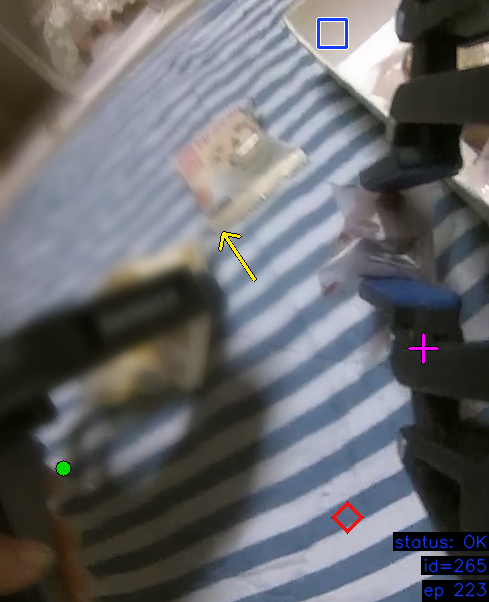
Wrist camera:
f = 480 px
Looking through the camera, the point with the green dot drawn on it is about 0.26 meters away.
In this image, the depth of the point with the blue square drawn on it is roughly 0.25 meters.
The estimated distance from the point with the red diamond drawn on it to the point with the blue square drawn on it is 0.25 meters.
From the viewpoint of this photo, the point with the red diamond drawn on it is 0.17 meters away.
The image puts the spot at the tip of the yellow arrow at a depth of 0.26 meters.
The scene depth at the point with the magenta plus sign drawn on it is 0.08 meters.
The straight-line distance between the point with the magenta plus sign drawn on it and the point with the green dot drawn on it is 0.25 meters.
